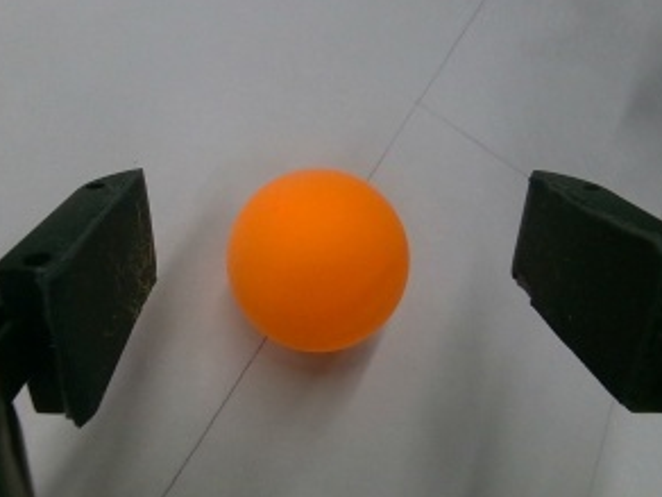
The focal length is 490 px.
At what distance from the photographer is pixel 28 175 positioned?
0.116 meters

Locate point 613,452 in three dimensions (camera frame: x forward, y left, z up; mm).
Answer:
(137, -76, -55)

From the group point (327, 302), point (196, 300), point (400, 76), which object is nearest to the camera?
point (327, 302)

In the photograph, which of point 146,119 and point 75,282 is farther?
point 146,119

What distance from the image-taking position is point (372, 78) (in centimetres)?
15.9

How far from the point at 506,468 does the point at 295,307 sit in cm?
7.5

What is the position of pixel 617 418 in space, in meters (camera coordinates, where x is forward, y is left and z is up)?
(0.141, -0.079, -0.047)

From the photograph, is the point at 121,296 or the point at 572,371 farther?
the point at 572,371

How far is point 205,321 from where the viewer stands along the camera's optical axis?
11.7 centimetres

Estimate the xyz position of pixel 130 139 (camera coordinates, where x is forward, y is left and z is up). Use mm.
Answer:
(127, 53, 29)

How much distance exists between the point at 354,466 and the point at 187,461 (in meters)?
0.038

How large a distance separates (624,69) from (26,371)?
0.224 m

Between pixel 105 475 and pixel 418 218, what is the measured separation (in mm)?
102

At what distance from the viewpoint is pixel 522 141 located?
0.168 m

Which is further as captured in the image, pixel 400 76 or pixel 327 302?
pixel 400 76

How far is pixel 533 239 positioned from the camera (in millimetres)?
102

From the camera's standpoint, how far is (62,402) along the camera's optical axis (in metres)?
0.073

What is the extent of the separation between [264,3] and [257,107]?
0.041m

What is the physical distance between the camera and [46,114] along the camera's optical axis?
0.403 feet

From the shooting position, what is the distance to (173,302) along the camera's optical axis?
116mm

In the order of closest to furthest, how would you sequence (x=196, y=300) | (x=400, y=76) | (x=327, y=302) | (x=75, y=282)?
(x=75, y=282) → (x=327, y=302) → (x=196, y=300) → (x=400, y=76)

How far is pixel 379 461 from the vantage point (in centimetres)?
11.7

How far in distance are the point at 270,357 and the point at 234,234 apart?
0.035m
